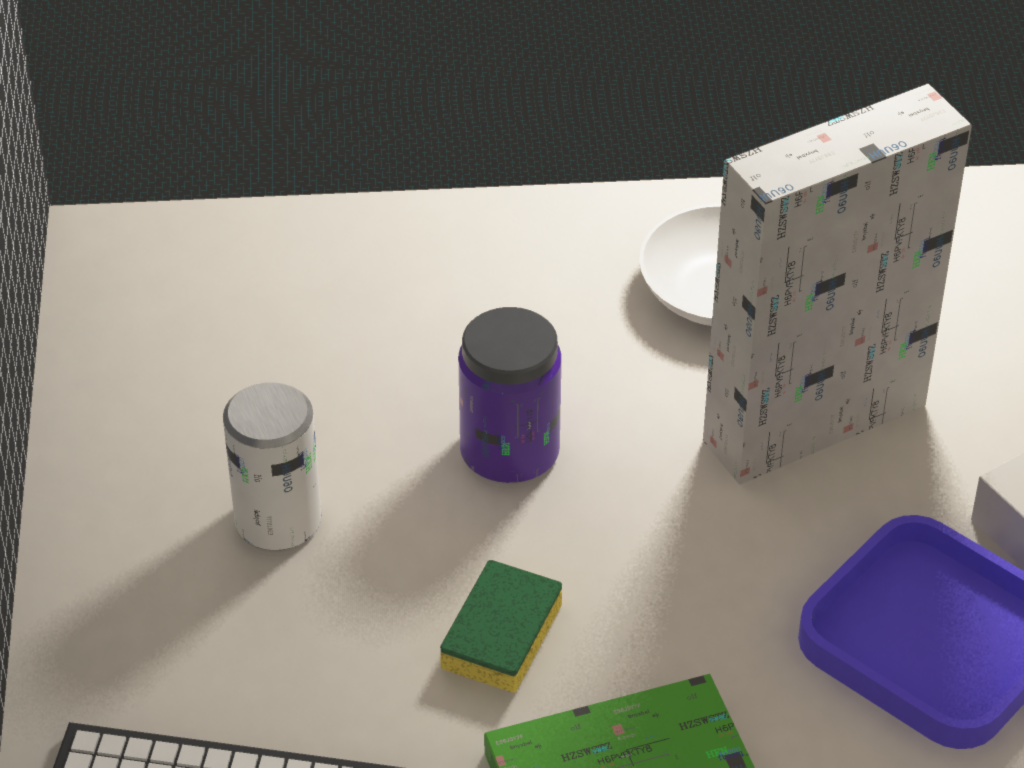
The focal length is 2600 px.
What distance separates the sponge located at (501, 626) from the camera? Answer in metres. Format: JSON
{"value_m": 1.88}
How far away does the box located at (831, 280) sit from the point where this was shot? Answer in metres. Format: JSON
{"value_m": 1.90}
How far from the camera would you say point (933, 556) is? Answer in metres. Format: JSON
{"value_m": 1.95}
